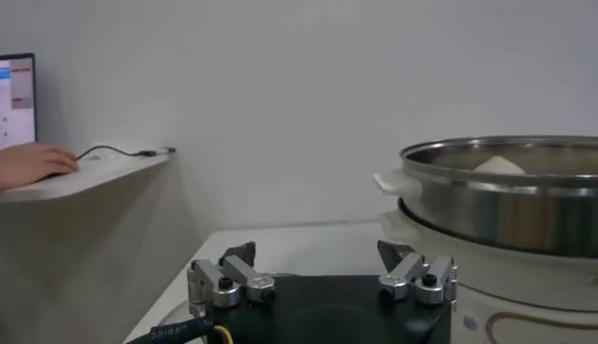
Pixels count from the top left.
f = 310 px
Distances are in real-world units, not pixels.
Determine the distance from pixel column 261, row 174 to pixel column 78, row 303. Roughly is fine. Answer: The real-world distance between pixel column 261, row 174 and pixel column 78, row 303 is approximately 26 in.
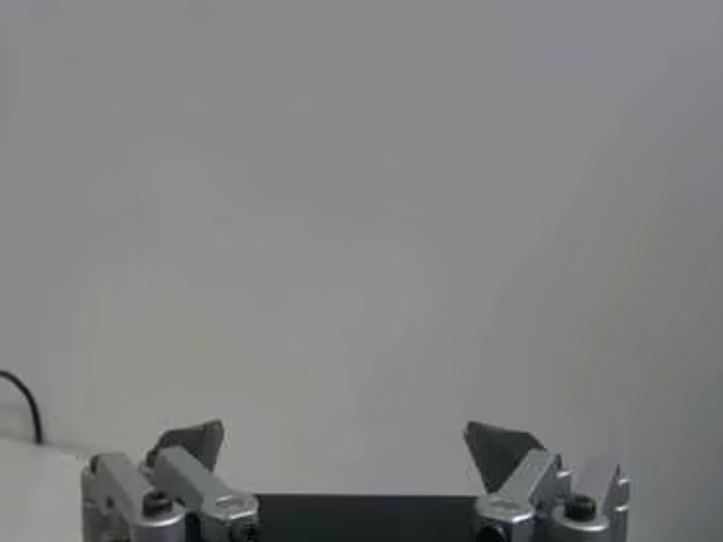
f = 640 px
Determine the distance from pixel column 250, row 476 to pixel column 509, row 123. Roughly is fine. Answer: The real-world distance between pixel column 250, row 476 and pixel column 509, row 123 is approximately 17 in.
